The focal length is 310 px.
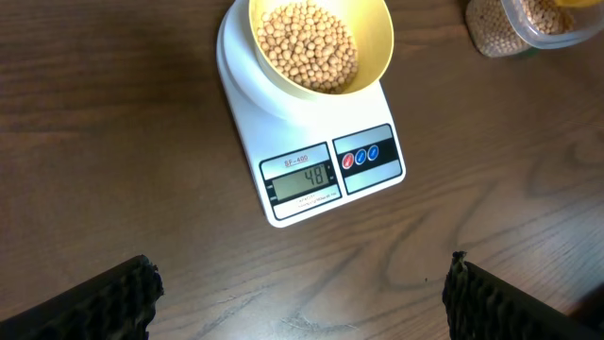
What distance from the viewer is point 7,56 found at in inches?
9.49

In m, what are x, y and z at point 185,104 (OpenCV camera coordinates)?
(-0.108, -0.059, 0.277)

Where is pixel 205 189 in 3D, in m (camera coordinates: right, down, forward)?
(-0.088, 0.017, 0.272)

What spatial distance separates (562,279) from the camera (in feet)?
1.260

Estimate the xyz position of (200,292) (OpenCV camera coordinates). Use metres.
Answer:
(-0.089, 0.104, 0.260)

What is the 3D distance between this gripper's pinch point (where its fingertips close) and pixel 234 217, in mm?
191

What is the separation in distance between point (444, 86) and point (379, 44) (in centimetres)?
14.9

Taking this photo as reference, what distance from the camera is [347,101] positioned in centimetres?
29.2

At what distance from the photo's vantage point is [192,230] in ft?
0.866

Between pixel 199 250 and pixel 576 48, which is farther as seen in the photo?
pixel 576 48

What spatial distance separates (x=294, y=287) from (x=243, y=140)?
143 millimetres

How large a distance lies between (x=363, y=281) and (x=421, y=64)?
0.840ft

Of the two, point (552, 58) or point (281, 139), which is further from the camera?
point (552, 58)

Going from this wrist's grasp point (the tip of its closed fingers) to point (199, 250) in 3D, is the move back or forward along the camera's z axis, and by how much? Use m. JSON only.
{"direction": "forward", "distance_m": 0.169}

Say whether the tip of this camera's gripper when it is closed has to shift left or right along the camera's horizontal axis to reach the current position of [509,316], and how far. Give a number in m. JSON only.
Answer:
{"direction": "right", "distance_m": 0.049}

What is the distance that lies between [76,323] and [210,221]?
0.207 metres

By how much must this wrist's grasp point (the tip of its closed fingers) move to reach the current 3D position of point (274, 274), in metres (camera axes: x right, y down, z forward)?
(-0.027, 0.061, 0.184)

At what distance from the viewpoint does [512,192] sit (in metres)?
0.379

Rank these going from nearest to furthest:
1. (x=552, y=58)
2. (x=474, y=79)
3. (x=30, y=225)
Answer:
(x=30, y=225) < (x=474, y=79) < (x=552, y=58)

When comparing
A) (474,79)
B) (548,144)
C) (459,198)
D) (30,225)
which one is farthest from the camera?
(548,144)

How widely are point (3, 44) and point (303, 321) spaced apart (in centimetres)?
33.9

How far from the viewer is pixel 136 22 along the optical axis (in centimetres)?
27.4

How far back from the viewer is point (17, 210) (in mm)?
230

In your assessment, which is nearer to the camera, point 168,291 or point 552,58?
point 168,291

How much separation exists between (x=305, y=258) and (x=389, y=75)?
221mm

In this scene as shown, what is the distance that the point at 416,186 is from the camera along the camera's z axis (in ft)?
1.109

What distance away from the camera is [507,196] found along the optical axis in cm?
37.6
